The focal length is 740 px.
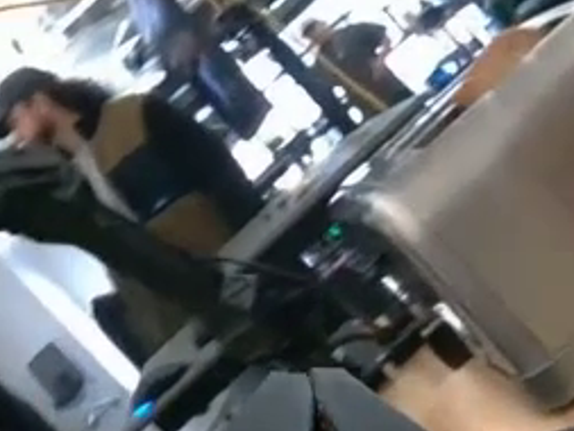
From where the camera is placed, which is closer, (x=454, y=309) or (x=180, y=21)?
(x=454, y=309)

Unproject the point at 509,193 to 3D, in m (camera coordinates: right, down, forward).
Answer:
(0.144, -0.013, 0.487)

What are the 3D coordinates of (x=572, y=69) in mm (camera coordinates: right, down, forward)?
(185, -94, 494)

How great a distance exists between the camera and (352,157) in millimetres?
1224

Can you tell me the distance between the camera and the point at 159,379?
4.235 ft

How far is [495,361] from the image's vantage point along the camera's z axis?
514mm

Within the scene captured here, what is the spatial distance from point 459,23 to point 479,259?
486.1 centimetres

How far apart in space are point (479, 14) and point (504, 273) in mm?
4899

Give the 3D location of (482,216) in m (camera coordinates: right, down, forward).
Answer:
(0.126, 0.001, 0.485)

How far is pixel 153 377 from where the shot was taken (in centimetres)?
133.1

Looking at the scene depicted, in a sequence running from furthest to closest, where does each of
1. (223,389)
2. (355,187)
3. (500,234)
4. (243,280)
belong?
1. (223,389)
2. (243,280)
3. (355,187)
4. (500,234)

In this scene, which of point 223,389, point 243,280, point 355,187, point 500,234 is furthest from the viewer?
point 223,389

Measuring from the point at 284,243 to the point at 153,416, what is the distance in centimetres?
36.1

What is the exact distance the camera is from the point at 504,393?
564 millimetres

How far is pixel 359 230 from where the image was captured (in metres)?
0.59

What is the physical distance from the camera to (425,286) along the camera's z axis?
52.3 cm

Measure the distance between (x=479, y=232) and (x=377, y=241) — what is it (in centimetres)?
9.2

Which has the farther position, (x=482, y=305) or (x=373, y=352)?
(x=373, y=352)

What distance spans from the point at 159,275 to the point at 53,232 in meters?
0.11

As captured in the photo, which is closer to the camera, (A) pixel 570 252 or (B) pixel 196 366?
(A) pixel 570 252

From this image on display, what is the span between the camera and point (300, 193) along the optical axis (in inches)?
50.62

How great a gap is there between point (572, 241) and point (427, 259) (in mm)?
96

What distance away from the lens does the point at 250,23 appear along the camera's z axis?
1.57 m
